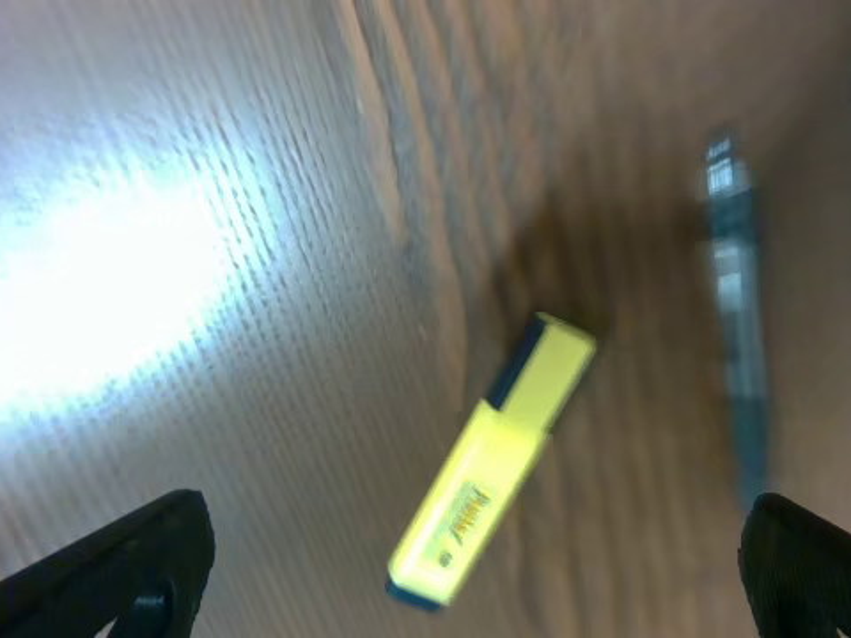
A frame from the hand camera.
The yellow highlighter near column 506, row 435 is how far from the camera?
Approximately 7.6in.
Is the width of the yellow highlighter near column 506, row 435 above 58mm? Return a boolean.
False
